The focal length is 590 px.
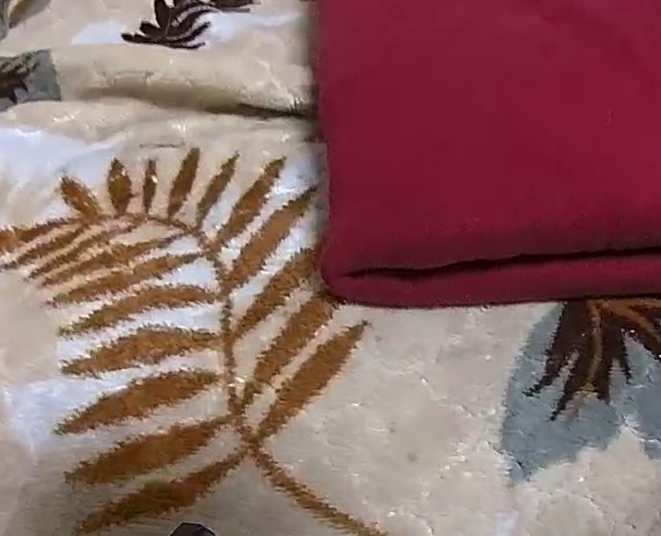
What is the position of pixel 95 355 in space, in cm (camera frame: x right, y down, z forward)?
(-7.5, 2.4, 17.4)

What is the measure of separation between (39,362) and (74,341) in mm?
14

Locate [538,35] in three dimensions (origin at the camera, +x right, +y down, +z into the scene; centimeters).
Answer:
(7.4, -9.2, 20.4)

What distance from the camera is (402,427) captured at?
151 millimetres

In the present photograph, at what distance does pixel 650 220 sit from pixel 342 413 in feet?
0.358

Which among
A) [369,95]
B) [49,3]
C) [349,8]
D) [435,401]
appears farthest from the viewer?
[49,3]

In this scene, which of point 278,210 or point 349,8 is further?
point 349,8

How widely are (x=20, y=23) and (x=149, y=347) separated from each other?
358 mm

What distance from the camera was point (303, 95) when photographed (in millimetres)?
250

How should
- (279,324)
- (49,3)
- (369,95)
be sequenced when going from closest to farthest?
(279,324) < (369,95) < (49,3)

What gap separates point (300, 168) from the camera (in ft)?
0.761

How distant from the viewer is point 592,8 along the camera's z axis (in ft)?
0.692

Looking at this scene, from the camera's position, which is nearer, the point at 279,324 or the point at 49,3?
the point at 279,324

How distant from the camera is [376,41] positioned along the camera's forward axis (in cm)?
22.1

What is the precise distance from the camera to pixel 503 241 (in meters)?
0.164

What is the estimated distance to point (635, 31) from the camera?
19.9 cm

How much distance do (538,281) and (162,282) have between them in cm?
12.2

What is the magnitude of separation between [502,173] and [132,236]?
13.1 centimetres

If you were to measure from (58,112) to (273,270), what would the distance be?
15.5cm

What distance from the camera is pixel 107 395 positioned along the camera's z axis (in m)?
0.163

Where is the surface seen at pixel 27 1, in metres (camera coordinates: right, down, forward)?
(-0.252, -0.223, 0.395)

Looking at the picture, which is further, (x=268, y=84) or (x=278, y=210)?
(x=268, y=84)

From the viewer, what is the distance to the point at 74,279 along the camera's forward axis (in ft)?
0.647
